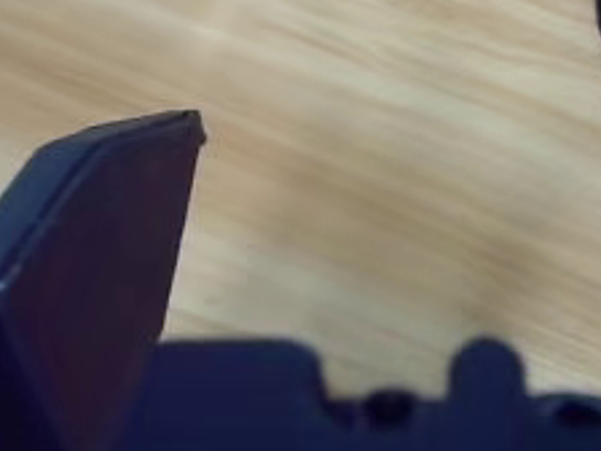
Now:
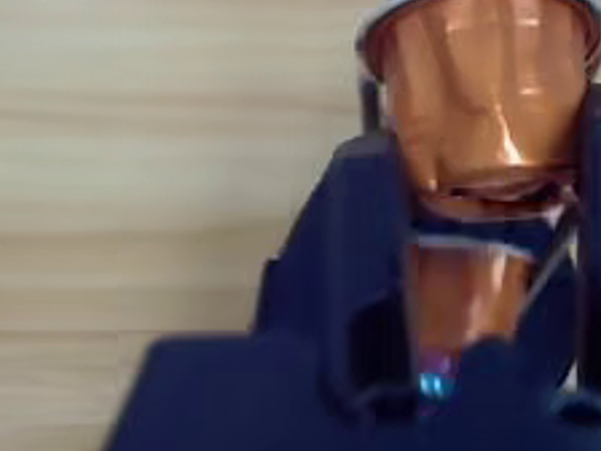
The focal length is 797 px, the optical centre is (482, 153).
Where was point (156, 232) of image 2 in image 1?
out of view
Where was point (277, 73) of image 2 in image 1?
out of view
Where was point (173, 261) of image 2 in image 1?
out of view
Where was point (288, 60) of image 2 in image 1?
out of view
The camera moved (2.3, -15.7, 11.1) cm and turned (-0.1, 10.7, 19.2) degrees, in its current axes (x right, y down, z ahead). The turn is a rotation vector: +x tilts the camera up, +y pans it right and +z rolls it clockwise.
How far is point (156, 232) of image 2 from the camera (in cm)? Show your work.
In image 1: out of view, so can't triangulate
Estimated depth ~ 32.0 cm
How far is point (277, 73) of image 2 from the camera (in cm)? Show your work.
In image 1: out of view, so can't triangulate
Estimated depth ~ 35.7 cm
